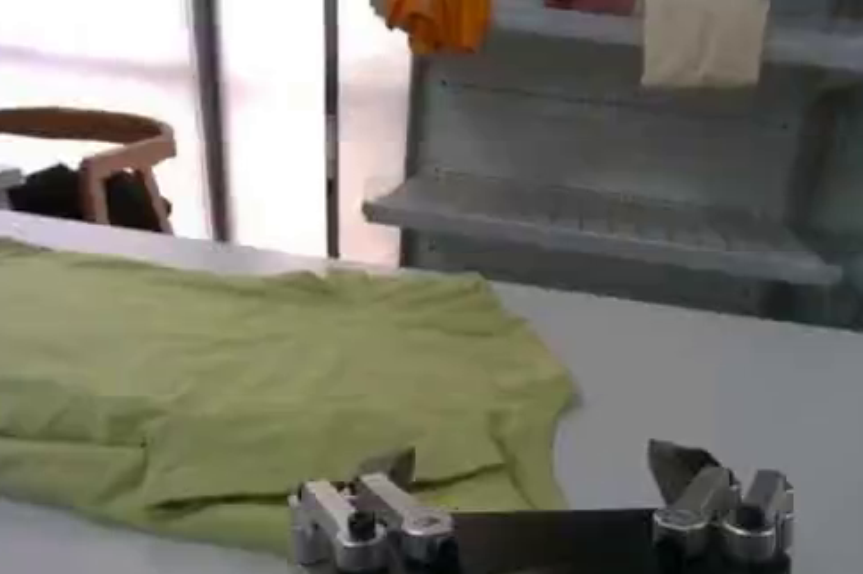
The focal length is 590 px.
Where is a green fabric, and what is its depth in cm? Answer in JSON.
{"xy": [161, 391], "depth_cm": 34.4}
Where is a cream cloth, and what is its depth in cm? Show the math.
Pixel: (703, 31)
Endpoints: (644, 41), (762, 41)
Size in pixels = 762 − 644 = 118 px
Physical size ≈ 18.7 cm
Depth = focal length × physical size / size in pixels = 590 × 18.7 / 118 = 93.5 cm
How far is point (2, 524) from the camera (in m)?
0.244
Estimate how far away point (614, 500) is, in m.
0.300
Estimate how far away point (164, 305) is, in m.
0.453
